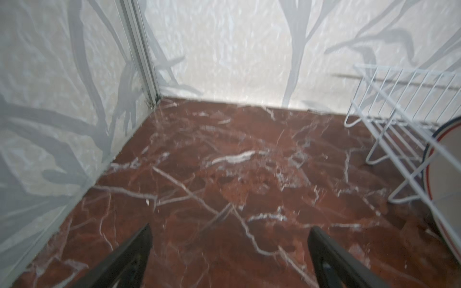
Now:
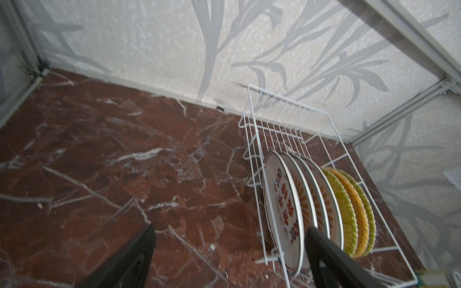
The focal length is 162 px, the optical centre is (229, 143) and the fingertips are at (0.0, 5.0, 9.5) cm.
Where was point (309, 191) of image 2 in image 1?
out of view
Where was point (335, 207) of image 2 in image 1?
out of view
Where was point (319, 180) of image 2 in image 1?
out of view
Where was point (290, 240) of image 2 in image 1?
out of view
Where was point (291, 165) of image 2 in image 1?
out of view
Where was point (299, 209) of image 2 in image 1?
out of view
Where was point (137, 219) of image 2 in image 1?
[237, 230]
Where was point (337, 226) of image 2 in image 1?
out of view
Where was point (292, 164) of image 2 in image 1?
out of view
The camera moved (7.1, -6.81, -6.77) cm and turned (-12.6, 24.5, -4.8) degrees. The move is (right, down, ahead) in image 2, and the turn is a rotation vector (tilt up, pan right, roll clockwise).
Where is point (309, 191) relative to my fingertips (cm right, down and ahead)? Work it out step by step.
In image 1: out of view, so can't triangulate
Depth by eye ≈ 25.0 cm
Right of the camera ≈ 12.3 cm
Down from the camera ≈ 6.9 cm
From the fingertips = (right, down, depth) - fingertips = (12.3, 6.9, 25.0) - (0.0, 5.0, 9.5) = (12.3, 1.9, 15.5) cm
Between the fingers? no
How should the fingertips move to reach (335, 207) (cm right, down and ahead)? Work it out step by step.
In image 1: out of view, so can't triangulate
Depth by eye ≈ 26.4 cm
Right of the camera ≈ 17.3 cm
Down from the camera ≈ 9.9 cm
From the fingertips = (right, down, depth) - fingertips = (17.3, 9.9, 26.4) - (0.0, 5.0, 9.5) = (17.3, 4.9, 16.9) cm
Between the fingers? no
